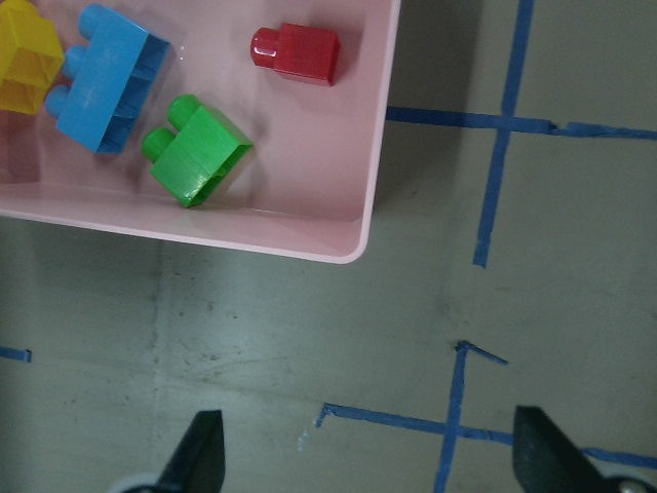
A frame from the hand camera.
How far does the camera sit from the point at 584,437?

404 mm

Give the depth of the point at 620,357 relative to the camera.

391 mm

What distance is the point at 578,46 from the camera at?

358 mm

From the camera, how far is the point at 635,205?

371 mm

